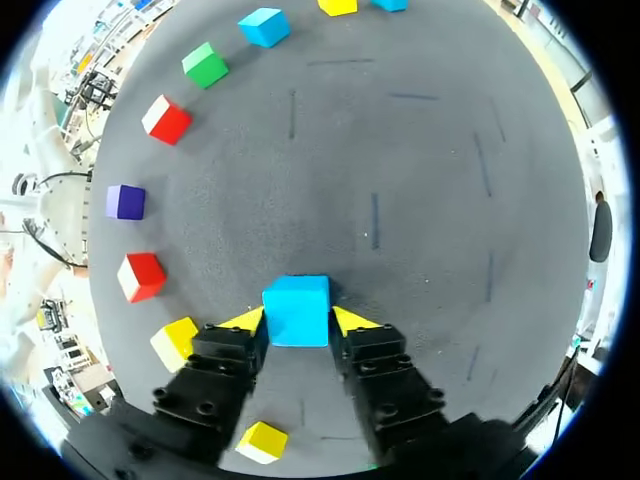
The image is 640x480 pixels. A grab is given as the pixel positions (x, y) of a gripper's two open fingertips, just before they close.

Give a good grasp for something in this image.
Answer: [[154, 145], [191, 99]]

